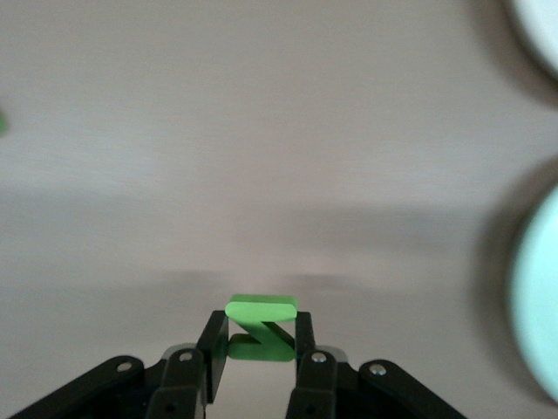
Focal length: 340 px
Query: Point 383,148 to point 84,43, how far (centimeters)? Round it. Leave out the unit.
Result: 21
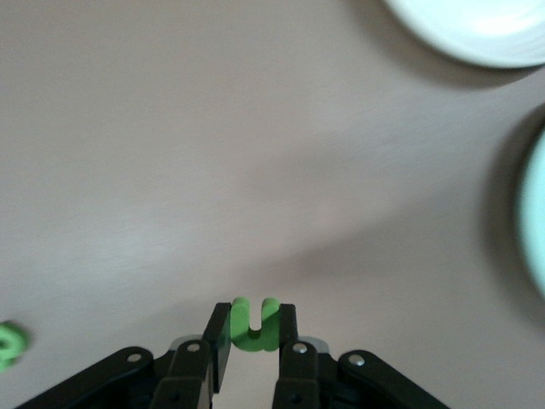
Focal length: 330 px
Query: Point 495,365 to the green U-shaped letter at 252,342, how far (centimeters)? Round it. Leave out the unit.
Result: 20
